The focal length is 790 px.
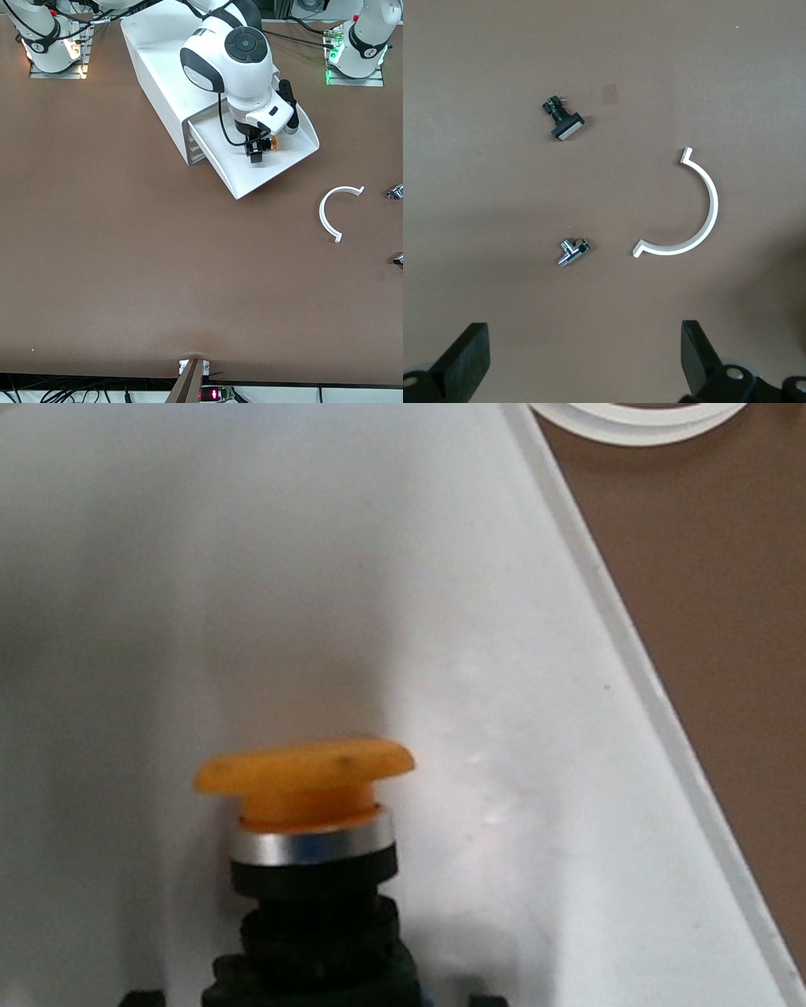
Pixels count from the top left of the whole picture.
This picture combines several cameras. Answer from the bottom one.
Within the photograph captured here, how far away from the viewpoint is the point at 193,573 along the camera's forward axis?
0.159 metres

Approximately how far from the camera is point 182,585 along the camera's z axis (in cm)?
15.9

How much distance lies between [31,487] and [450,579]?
0.283 feet

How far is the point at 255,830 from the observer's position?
13.0cm

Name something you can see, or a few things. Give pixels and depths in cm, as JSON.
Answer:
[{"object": "button", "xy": [321, 930], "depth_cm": 13.1}]

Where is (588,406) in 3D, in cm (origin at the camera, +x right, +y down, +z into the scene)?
(8.3, -13.4, 36.5)

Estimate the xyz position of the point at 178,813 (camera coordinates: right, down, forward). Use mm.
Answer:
(-45, 22, 155)

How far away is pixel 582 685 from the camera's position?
0.166 metres

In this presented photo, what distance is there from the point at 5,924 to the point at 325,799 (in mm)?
73

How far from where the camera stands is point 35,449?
158 millimetres

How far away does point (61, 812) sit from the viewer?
154mm

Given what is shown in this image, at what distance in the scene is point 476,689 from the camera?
16.3 cm

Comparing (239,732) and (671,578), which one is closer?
(239,732)

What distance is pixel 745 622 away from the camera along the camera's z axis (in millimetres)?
384

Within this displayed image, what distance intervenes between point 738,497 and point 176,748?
0.327 metres

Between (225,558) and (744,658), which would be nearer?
(225,558)

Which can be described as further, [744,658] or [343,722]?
[744,658]

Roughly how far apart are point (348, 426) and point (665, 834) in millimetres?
107
